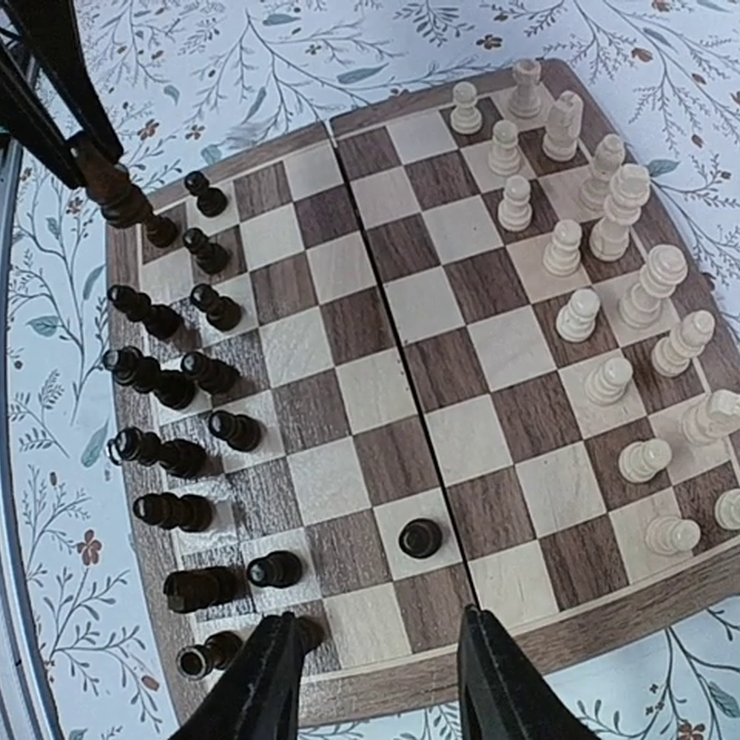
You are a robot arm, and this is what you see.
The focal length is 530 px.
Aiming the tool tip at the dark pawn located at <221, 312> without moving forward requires 6.8 cm to the left and 1.1 cm up.
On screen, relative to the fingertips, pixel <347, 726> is lower.
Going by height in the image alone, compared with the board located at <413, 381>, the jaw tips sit lower.
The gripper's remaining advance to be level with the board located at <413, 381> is 13.0 cm.
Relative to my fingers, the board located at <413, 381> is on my right.
